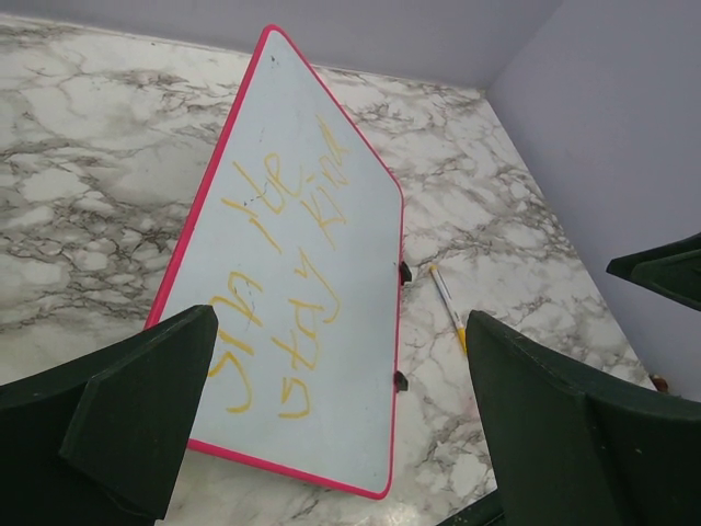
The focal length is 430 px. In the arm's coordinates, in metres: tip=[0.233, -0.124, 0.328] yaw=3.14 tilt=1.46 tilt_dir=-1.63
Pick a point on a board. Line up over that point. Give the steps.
Board: at (290, 240)
Spot straight below the gripper: (228, 426)
Error right in the image ~ 0.033 m
Error up in the image ~ 0.166 m
Image right, in the arm's axes = (cos(yaw), sin(yaw)) = (cos(3.14), sin(3.14)) = (-1.000, 0.002)
Image up, in the arm's axes = (-sin(yaw), cos(yaw)) = (-0.002, -1.000)
Move = error right * image right + error up * image up = 0.033 * (-1.000, 0.002) + 0.166 * (-0.002, -1.000) = (-0.033, -0.166) m
New position = tip + move = (0.233, -0.124) + (-0.033, -0.166) = (0.200, -0.290) m
Distance to move = sqrt((-0.033)**2 + (-0.166)**2) = 0.169 m
Lined up before the move (within 0.02 m)? 0.169 >= 0.02, so no
